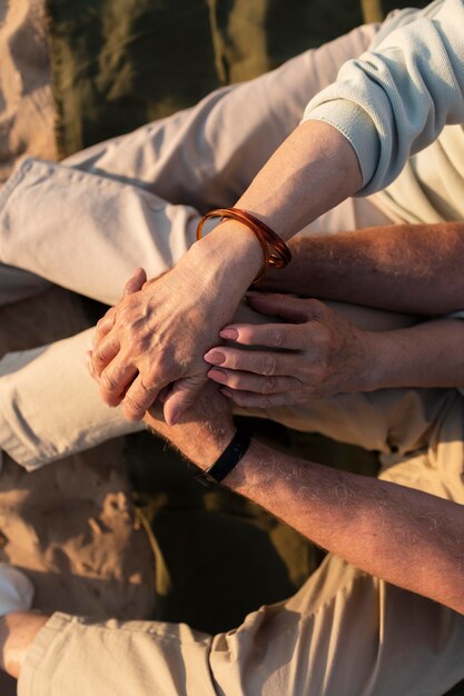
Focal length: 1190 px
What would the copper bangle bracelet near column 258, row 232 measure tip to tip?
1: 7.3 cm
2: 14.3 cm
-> 1
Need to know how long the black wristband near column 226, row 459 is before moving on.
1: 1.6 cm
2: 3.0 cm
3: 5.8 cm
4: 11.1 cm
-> 3
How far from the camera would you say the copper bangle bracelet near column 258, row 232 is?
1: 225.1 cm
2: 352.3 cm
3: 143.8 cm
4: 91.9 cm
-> 4
